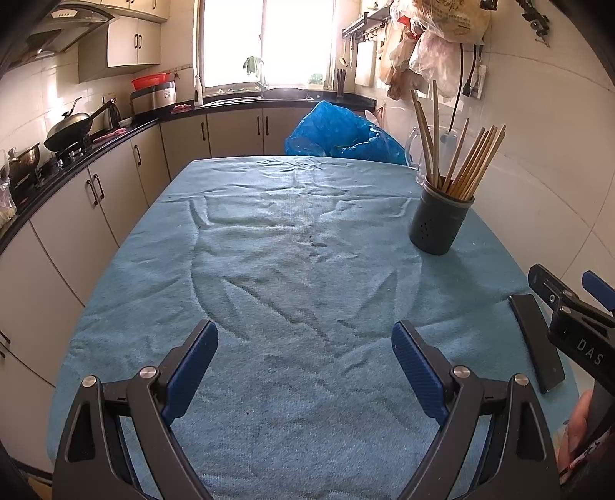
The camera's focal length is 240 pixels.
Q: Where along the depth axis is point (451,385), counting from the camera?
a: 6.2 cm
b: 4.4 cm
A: a
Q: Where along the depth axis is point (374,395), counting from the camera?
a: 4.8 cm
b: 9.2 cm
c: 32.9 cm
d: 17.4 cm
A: d
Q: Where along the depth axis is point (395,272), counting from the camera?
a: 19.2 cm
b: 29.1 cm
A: b
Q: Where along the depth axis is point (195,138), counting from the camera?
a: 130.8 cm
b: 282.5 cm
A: a
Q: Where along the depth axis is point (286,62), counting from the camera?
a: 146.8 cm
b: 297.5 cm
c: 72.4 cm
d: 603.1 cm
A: a
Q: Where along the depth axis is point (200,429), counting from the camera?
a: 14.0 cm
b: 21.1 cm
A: a
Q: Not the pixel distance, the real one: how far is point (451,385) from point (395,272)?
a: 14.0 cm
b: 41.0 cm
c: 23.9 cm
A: c
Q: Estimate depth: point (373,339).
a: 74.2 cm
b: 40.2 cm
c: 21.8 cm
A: c
